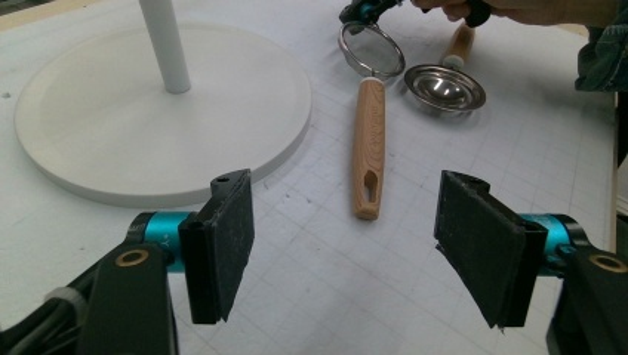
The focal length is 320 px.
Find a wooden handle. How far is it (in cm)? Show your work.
Position in the image: (369, 138)
Endpoints: (353, 149), (384, 149)
Apparent span = 384 − 353 = 31 px
Real span ≈ 2.1 cm
Distance from the camera = focal length × real span ÷ apparent span = 320 × 2.1 ÷ 31 = 21.7 cm
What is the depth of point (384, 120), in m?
0.248
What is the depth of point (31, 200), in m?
0.187
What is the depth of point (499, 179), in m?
0.241
